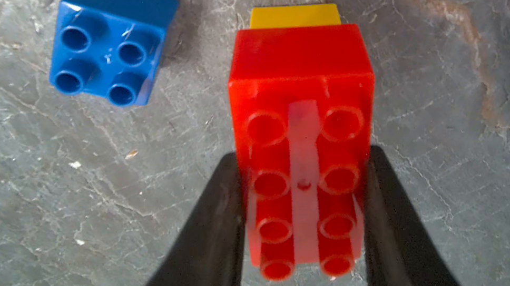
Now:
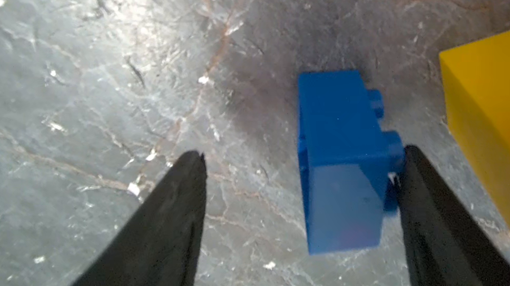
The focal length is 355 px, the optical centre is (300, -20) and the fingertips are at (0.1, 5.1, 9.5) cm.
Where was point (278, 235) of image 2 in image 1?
[86, 137]
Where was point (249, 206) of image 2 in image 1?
[60, 102]
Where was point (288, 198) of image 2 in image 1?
[99, 104]
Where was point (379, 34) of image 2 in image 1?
out of view
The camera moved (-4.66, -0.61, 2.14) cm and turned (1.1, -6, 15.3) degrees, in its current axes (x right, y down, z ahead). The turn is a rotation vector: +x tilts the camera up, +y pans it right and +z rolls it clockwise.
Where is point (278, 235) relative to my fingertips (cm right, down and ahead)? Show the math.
Match in image 1: (86, 137)
Lens distortion: small
Without the rotation = (86, 137) rotated by (-1.1, 6, -15.3) degrees = (178, 182)
Parallax in x = 178 - 278 = -100 px
Pixels from centre = 178 - 300 = -122 px
Depth = (focal length × move right - pixels from centre × move ahead) / parallax = (355 × (-4.66) - (-122) × 2.14) / (-100) = (-1654.3 - (-261.08)) / (-100) = -1393.22 / (-100) = 13.9 cm
Right of the camera ≈ -0.8 cm
Down from the camera ≈ 9.4 cm
Offset = (right, down, depth) - fingertips = (-0.8, 9.4, 13.9) - (0.1, 5.1, 9.5) = (-0.9, 4.3, 4.4) cm
Between the fingers? no
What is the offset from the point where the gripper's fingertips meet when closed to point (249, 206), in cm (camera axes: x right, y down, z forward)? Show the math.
Match in image 1: (60, 102)
Lens distortion: small
Without the rotation = (60, 102) rotated by (-1.1, 6, -15.3) degrees = (147, 154)
Parallax in x = 147 - 249 = -102 px
Pixels from centre = 147 - 300 = -153 px
Depth = (focal length × move right - pixels from centre × move ahead) / parallax = (355 × (-4.66) - (-153) × 2.14) / (-102) = (-1654.3 - (-327.42)) / (-102) = -1326.88 / (-102) = 13.0 cm
Right of the camera ≈ -1.9 cm
Down from the camera ≈ 7.8 cm
Offset = (right, down, depth) - fingertips = (-1.9, 7.8, 13.0) - (0.1, 5.1, 9.5) = (-2.0, 2.7, 3.5) cm
Between the fingers? no
